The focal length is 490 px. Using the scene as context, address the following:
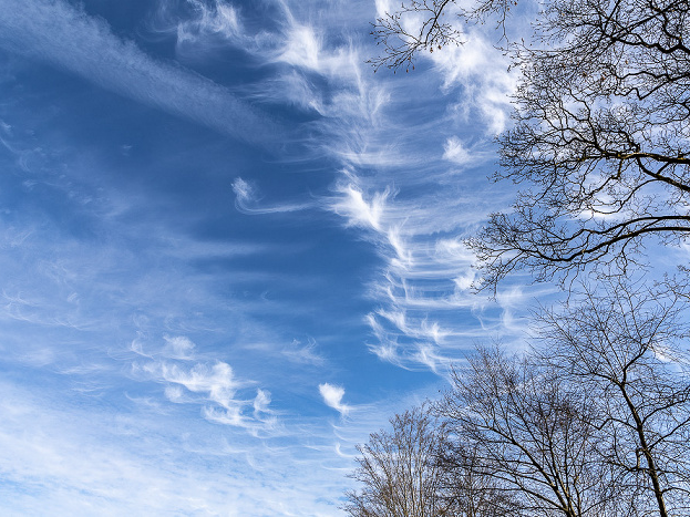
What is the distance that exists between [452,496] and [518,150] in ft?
42.9

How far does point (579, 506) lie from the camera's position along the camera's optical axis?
45.6 ft

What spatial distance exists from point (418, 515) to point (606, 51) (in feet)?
80.9

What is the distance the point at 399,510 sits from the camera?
26.2 m

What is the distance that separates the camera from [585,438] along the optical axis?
43.7 ft

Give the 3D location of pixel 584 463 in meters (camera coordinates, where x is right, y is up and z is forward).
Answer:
(6.40, -5.48, 13.33)

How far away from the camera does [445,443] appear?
16.6 metres

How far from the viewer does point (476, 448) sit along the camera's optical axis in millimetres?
15544

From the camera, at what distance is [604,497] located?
35.9 feet

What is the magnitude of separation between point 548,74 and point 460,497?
14399mm

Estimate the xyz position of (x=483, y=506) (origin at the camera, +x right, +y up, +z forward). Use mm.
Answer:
(4201, -7524, 15030)

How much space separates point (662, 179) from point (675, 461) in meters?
6.48

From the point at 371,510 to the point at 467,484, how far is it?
49.7 feet

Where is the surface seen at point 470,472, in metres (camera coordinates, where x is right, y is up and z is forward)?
(3.91, -6.67, 15.44)

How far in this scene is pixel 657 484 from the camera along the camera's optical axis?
10134mm

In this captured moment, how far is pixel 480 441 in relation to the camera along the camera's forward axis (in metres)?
15.6

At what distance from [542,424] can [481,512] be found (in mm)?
3162

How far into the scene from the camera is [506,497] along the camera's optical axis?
14450 mm
